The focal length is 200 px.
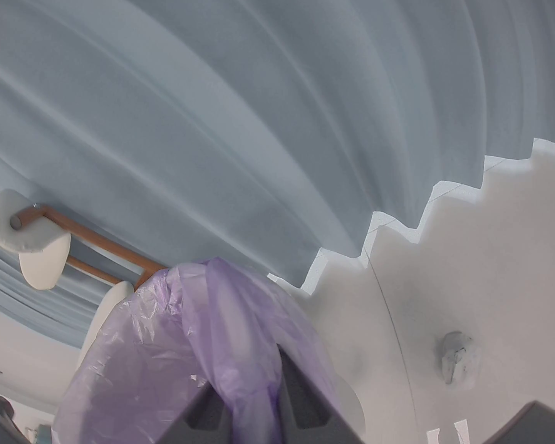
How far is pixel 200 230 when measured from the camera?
1.611 ft

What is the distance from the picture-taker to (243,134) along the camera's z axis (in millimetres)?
300

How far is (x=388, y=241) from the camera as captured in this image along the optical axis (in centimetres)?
49.8

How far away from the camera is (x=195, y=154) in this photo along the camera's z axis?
0.329 meters

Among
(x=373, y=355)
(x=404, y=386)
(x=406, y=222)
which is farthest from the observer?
(x=406, y=222)

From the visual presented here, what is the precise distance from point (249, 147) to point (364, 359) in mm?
498

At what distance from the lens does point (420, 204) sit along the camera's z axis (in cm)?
40.7

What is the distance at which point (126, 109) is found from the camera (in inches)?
9.76

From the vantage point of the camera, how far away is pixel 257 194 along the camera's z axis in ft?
1.379

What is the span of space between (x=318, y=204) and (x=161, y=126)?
12.60 inches

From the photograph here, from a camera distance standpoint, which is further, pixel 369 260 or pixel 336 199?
pixel 369 260

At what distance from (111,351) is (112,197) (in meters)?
0.359

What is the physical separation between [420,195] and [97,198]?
69.8 cm

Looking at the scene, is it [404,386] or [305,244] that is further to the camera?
[305,244]

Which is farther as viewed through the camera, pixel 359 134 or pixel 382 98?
pixel 359 134

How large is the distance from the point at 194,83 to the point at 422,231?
56.3 centimetres

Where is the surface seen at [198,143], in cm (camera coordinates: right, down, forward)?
(-13.7, -14.2, 32.8)

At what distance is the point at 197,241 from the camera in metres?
0.489

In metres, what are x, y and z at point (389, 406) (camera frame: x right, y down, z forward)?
(0.244, 0.361, 0.274)

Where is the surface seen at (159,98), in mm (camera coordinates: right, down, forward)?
(-190, -213, 275)

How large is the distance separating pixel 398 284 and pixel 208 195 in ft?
1.523

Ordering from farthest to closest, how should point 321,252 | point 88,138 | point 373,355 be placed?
1. point 321,252
2. point 373,355
3. point 88,138

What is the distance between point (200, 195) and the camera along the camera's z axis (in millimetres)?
345
